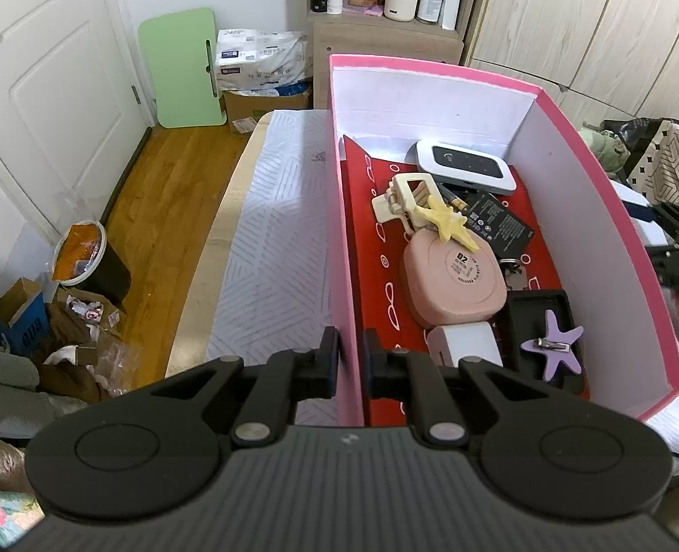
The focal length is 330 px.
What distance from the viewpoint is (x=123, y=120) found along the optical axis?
1107 mm

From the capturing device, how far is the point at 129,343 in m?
0.909

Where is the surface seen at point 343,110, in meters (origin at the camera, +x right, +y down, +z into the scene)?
(0.003, -0.146, 0.269)

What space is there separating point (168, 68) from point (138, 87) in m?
0.187

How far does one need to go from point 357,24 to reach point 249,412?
1.011 metres

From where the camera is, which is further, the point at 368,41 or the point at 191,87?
the point at 191,87

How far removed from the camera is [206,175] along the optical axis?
1226 millimetres

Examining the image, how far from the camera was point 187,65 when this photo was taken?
3.580ft

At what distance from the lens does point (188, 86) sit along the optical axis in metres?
1.179

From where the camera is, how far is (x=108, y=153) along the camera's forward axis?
1061 millimetres

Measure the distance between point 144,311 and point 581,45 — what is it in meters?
1.653

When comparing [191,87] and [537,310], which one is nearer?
[537,310]

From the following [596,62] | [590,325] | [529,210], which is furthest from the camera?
[596,62]

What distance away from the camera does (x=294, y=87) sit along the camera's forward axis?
1097 mm

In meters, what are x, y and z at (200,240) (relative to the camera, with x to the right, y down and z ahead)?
(-0.489, -0.119, 1.092)

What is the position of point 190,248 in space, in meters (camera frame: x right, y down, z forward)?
(-0.520, -0.090, 1.077)

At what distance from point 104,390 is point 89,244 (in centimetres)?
44.8

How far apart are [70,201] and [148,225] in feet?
1.114

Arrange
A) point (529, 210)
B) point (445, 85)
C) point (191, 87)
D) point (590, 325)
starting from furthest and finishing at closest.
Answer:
point (191, 87)
point (529, 210)
point (445, 85)
point (590, 325)

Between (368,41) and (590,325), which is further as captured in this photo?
(368,41)

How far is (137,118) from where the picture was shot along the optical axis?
1214mm

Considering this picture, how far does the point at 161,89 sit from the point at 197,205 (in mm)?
645

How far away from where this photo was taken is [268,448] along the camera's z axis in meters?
0.055
